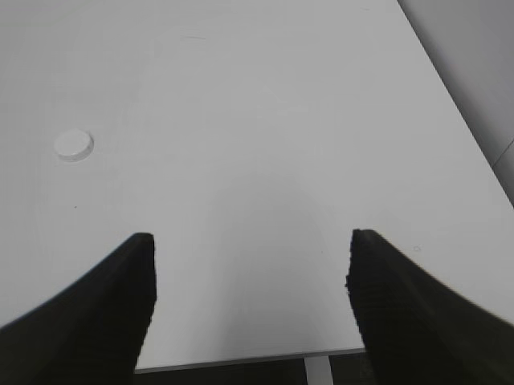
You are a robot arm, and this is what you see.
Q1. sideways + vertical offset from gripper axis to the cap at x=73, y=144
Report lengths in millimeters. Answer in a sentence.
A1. Move the gripper 199 millimeters to the left and 78 millimeters down.

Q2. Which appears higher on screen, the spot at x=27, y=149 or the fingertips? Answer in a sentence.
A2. In the photo, the spot at x=27, y=149 appears higher than the fingertips.

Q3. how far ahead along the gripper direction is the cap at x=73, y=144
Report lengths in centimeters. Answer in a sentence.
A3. The forward offset of the cap at x=73, y=144 from the gripper's fingertips along the tool axis is 33.0 centimeters.

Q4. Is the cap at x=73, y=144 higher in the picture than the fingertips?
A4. Yes.

